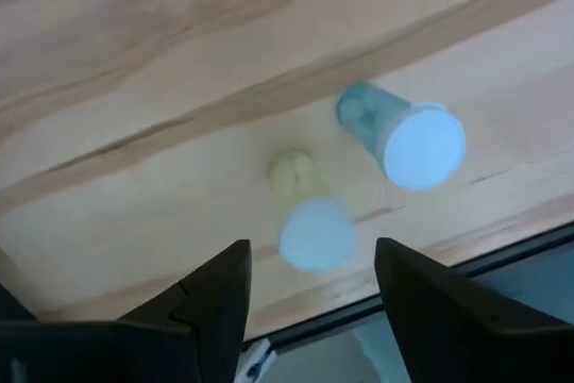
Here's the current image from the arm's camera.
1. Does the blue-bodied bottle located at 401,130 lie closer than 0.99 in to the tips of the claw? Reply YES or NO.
NO
